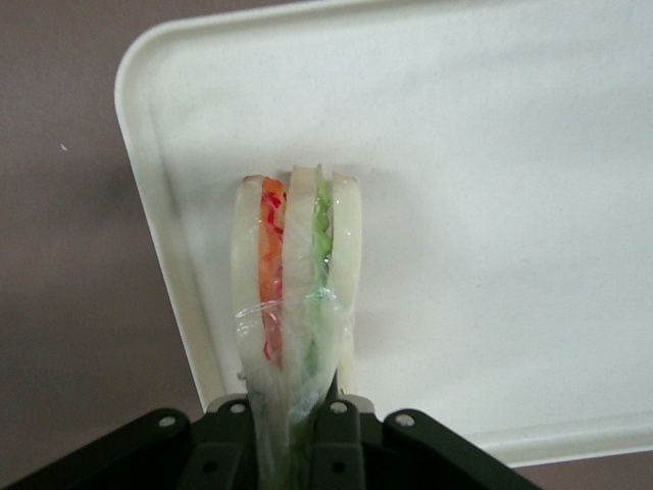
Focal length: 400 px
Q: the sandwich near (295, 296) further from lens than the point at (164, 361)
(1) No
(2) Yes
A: 1
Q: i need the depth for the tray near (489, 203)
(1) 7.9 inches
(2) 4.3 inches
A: 1
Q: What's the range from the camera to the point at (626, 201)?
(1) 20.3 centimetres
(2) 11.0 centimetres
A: 1
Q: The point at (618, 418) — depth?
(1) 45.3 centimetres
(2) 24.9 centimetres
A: 2
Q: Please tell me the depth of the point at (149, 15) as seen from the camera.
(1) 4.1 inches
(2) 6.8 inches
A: 2
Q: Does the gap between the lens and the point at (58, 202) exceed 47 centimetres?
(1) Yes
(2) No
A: 2
